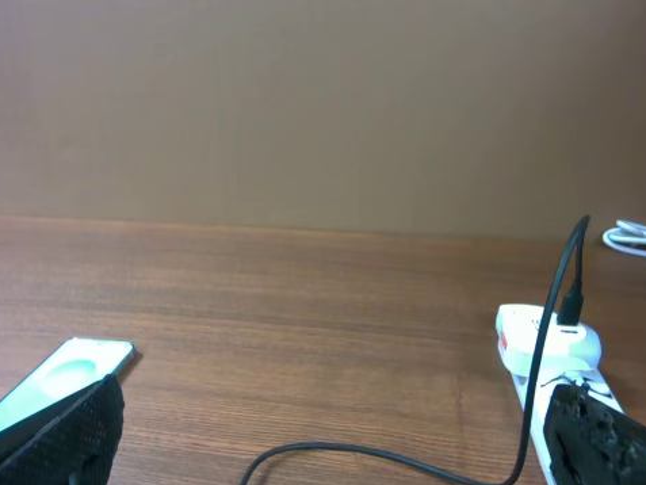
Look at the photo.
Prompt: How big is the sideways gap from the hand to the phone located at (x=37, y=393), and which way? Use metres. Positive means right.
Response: -0.236

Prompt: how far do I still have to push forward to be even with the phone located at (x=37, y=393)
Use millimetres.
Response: 188

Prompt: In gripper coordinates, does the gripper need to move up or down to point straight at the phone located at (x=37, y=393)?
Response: down

